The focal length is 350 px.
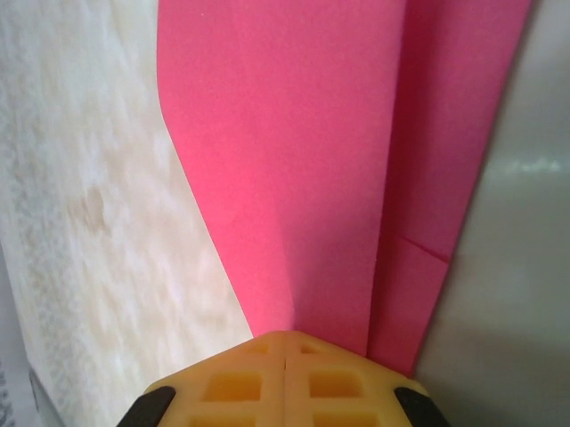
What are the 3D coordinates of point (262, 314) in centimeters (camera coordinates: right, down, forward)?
(-0.7, 2.8, 10.0)

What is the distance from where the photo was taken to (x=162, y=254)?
0.463 feet

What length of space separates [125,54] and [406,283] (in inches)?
5.17

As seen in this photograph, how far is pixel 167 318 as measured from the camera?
0.488ft

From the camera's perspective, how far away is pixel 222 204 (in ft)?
0.348

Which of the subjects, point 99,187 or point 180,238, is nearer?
point 180,238

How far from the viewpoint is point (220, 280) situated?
115 mm

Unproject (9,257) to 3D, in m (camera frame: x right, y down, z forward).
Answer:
(-0.400, 0.058, 0.502)

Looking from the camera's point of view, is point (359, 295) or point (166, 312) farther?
point (166, 312)

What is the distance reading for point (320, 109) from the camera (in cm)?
7.5

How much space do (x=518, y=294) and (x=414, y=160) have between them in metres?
0.028

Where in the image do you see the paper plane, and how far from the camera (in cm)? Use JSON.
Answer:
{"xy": [294, 160], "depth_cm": 8.2}

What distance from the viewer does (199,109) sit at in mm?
105

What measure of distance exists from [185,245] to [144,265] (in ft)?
0.139

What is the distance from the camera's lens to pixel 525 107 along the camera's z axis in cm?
5.0

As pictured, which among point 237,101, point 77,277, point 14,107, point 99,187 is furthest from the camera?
point 14,107

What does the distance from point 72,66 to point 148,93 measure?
0.083m

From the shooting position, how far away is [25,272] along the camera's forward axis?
0.420 meters
